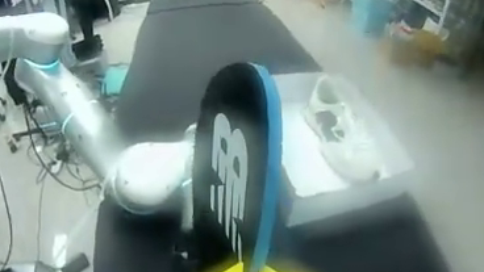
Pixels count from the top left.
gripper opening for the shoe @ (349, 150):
10.9 cm.
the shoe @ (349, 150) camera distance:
58.5 cm.
